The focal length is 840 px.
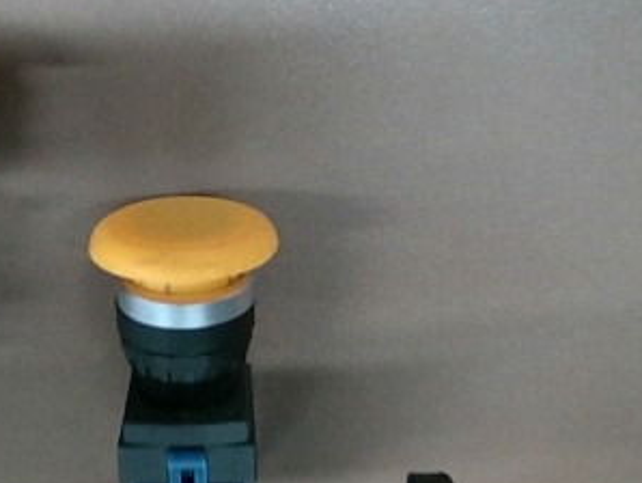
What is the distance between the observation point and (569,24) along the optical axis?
19.4 cm

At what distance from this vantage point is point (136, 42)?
18.3 centimetres

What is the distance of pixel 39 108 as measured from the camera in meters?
0.18

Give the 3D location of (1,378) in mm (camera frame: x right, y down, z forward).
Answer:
(-80, 34, 202)

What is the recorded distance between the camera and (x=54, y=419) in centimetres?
20.7

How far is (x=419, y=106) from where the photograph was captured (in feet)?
0.64

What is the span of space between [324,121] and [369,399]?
0.235ft

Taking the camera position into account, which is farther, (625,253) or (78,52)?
(625,253)

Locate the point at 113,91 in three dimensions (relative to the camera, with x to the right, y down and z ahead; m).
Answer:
(-0.048, -0.034, 0.186)

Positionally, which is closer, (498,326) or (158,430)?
(158,430)

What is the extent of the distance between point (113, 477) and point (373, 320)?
0.08m

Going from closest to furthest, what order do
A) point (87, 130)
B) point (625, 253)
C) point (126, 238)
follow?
1. point (126, 238)
2. point (87, 130)
3. point (625, 253)

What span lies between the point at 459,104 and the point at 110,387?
109 millimetres

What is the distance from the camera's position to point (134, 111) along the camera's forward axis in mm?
188

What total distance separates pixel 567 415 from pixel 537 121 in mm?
76

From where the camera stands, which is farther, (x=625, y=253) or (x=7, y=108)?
(x=625, y=253)

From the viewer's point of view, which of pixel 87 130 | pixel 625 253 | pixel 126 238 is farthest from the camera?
pixel 625 253

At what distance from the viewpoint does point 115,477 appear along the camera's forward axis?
0.21 m

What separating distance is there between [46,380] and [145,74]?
0.264 ft

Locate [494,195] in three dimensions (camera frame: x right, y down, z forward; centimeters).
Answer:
(4.0, -1.1, 20.4)

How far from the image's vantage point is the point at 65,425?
20.8cm

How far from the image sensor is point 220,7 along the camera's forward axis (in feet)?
0.60

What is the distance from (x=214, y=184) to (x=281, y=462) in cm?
7.5
